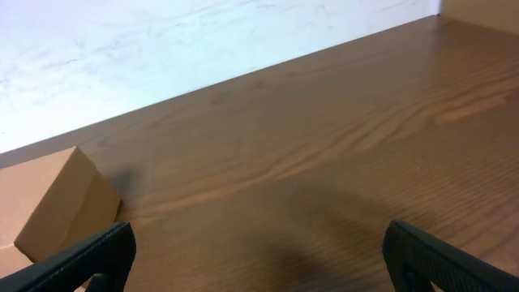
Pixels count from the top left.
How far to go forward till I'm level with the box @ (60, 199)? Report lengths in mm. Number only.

144

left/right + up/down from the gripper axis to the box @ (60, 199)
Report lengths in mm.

left 201; down 90

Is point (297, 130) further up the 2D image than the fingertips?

yes

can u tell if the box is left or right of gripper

left

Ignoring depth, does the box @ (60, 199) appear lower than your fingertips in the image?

no

